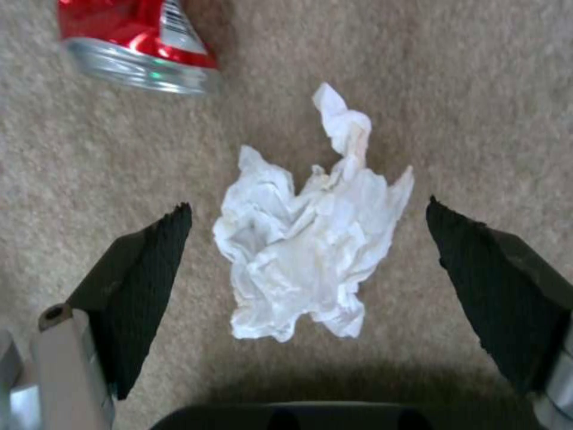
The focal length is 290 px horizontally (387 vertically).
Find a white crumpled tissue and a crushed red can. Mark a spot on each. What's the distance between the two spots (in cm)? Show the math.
White crumpled tissue: pixel (311, 239), depth ~ 14.3 cm
Crushed red can: pixel (137, 42), depth ~ 8.7 cm
Difference across the image ~ 7.4 cm
Depth difference = 14.3 - 8.7 = 5.6 cm
Distance = sqrt(difference across the image**2 + depth difference**2) = sqrt(7.4**2 + 5.6**2) = 9.3 cm
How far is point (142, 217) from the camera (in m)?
0.185
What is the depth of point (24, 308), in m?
0.265
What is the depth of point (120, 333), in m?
0.077
